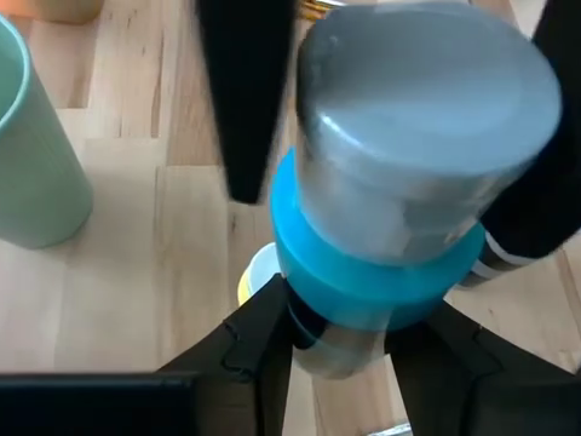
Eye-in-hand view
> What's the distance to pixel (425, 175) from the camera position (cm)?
3.8 centimetres
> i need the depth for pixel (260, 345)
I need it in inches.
2.5 inches
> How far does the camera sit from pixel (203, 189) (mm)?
255 millimetres
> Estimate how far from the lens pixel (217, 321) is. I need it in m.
0.226 metres
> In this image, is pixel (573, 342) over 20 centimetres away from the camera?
Yes
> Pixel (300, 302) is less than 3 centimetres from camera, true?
No
